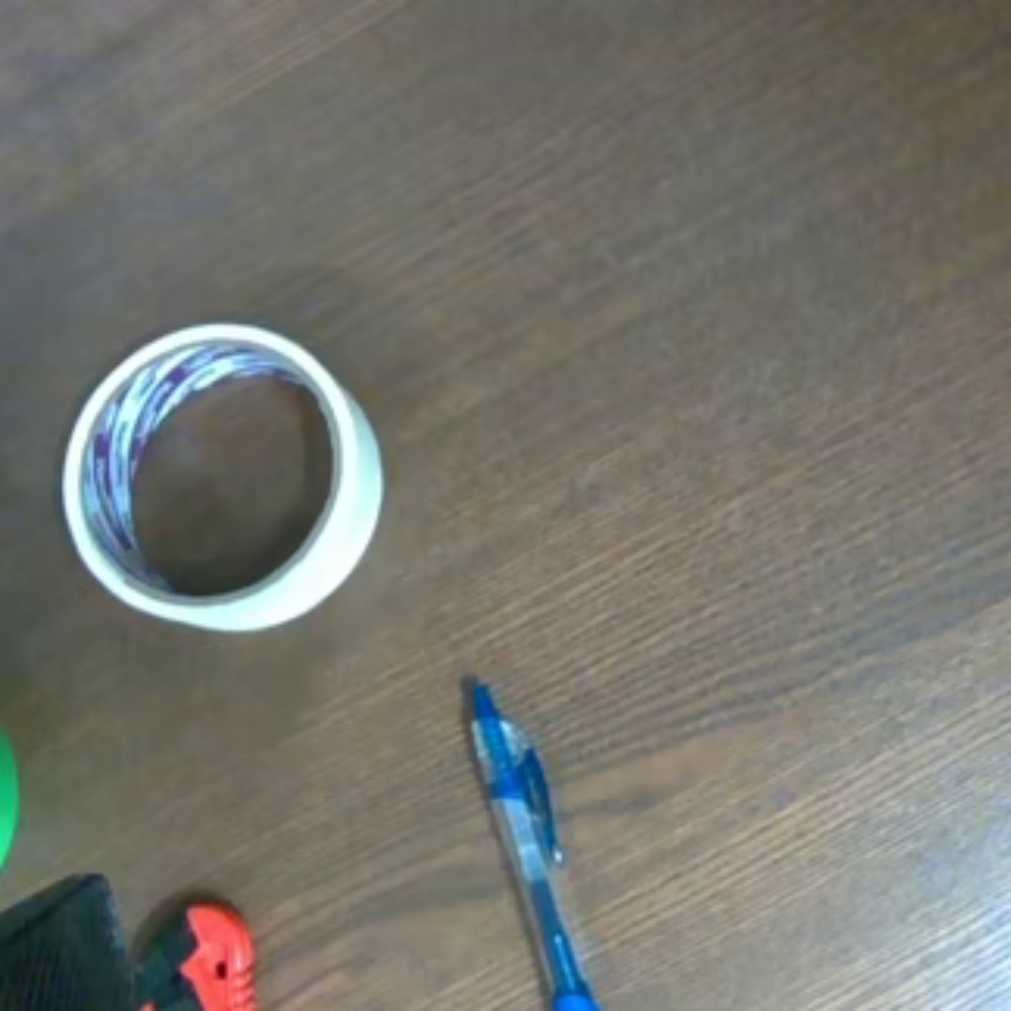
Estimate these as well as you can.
**Question:** Turned a quarter turn clockwise, would the blue pen at (510, 762) sit above the white tape roll at (219, 354) in the picture?
**Answer:** no

**Question:** Would sliding the blue pen at (510, 762) a little rightward in the image bring it nearer to the white tape roll at (219, 354)?
**Answer:** no

